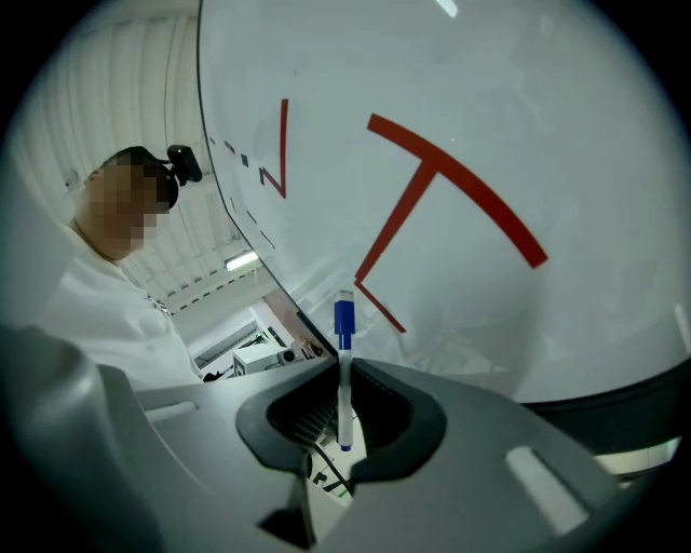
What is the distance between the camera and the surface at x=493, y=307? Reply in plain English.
It's 83mm away.
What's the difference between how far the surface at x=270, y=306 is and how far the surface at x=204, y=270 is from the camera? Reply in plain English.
Around 3506mm, I think.
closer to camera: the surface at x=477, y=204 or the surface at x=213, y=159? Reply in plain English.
I'd say the surface at x=477, y=204.
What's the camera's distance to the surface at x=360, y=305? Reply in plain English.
Around 207mm.
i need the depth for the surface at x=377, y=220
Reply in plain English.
That's 118mm.
